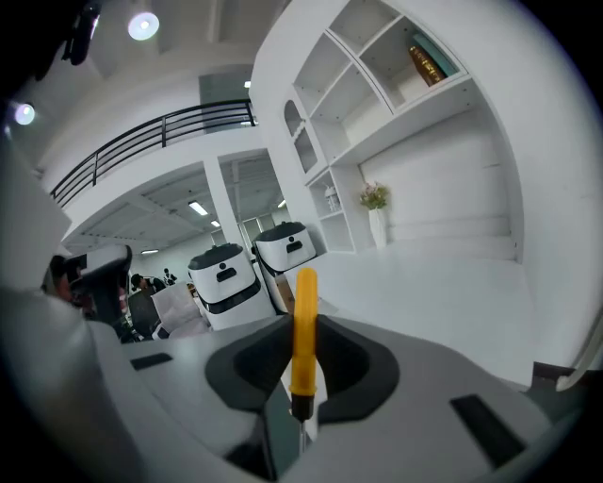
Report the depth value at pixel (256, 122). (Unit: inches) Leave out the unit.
79.3
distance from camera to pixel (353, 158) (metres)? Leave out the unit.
0.681
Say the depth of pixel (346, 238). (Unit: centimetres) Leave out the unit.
107.8
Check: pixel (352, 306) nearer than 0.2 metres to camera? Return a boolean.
false
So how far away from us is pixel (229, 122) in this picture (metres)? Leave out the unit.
1.826
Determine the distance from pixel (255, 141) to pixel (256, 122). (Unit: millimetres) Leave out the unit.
611
